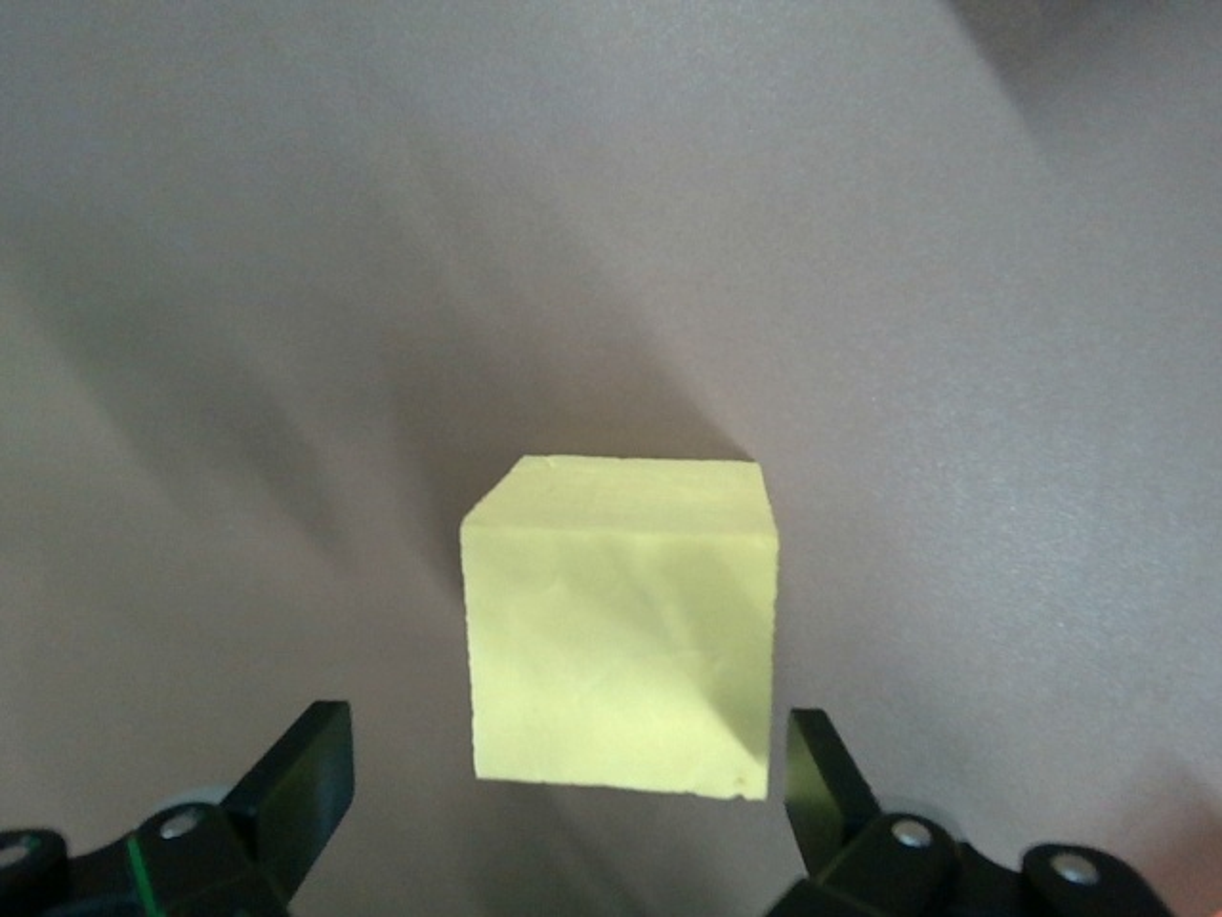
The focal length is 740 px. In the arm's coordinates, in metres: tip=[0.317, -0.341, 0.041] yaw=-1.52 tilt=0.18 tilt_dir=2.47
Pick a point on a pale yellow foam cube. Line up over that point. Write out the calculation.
Pale yellow foam cube: pixel (621, 574)
Where the gripper would land: (570, 746)
Gap right in the picture: about 0.013 m
Gap up in the picture: about 0.043 m
Picture right, in the arm's axes = (cos(yaw), sin(yaw)) = (cos(-1.52), sin(-1.52)) = (0.051, -0.999)
Picture up, in the arm's axes = (-sin(yaw), cos(yaw)) = (0.999, 0.051)
Move = gap right * picture right + gap up * picture up = 0.013 * (0.051, -0.999) + 0.043 * (0.999, 0.051) = (0.044, -0.011) m
Goal = tip + move = (0.317, -0.341) + (0.044, -0.011) = (0.361, -0.352) m
Distance to move = sqrt(0.044^2 + (-0.011)^2) = 0.045 m
Lined up to begin with (within 0.02 m)? 0.045 >= 0.02, so no
